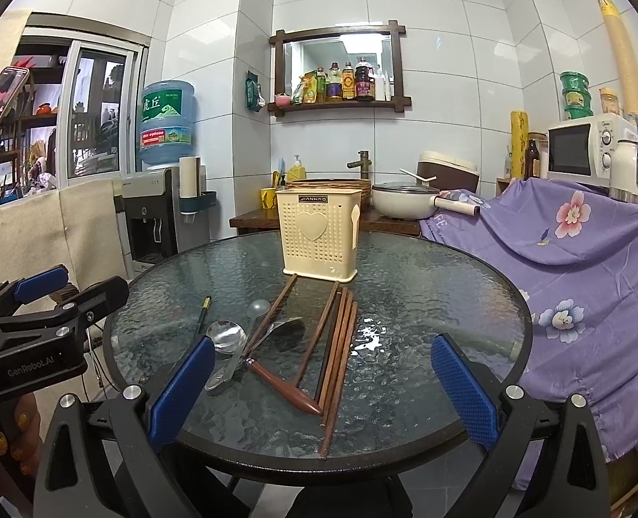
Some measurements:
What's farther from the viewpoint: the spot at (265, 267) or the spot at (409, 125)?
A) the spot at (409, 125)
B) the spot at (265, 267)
A) the spot at (409, 125)
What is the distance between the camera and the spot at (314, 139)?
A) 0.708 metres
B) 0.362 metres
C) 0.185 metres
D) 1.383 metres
D) 1.383 metres
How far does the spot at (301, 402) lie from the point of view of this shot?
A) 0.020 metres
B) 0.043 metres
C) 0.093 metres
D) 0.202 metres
D) 0.202 metres
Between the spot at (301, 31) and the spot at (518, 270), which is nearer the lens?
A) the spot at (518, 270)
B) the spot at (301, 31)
A) the spot at (518, 270)
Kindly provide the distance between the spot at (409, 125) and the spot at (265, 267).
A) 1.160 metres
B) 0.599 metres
A) 1.160 metres
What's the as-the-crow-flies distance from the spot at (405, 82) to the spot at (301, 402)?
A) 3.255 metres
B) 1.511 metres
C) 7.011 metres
B) 1.511 metres
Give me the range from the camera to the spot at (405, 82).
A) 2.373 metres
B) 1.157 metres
B) 1.157 metres
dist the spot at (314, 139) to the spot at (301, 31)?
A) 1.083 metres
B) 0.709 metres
B) 0.709 metres
